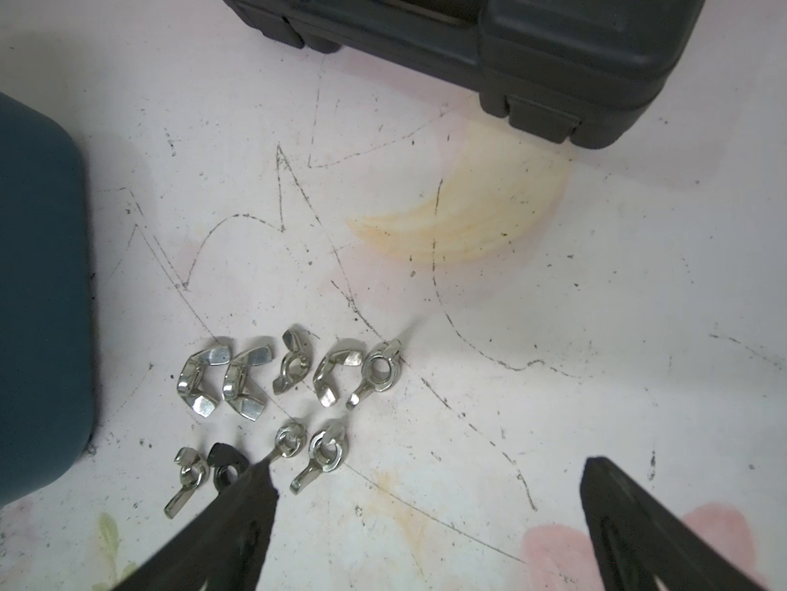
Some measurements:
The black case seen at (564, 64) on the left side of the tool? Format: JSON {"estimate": false}
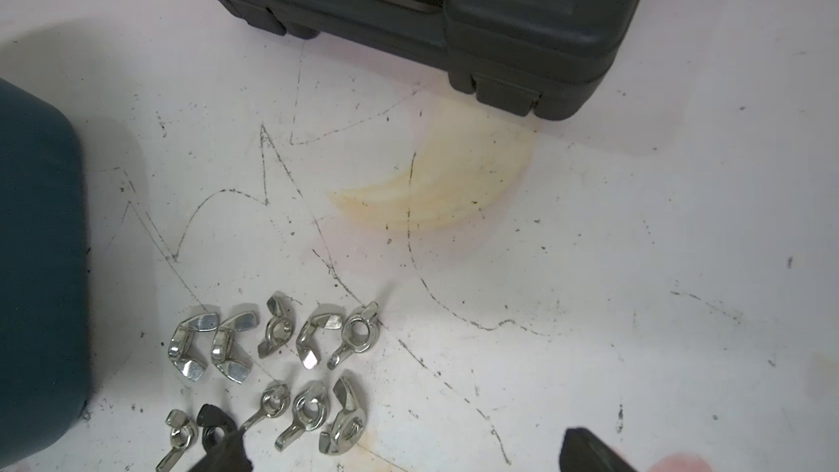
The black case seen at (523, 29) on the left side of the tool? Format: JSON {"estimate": false}
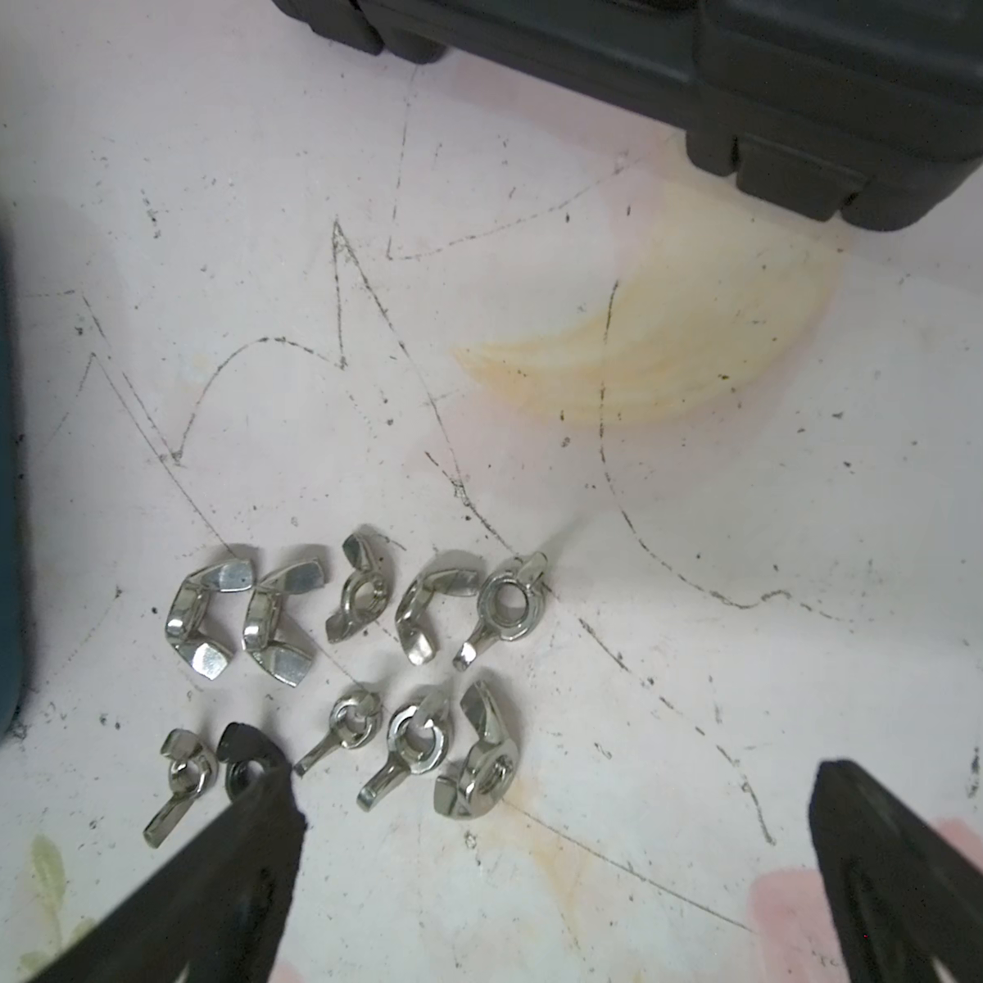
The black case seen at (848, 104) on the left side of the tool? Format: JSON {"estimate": false}
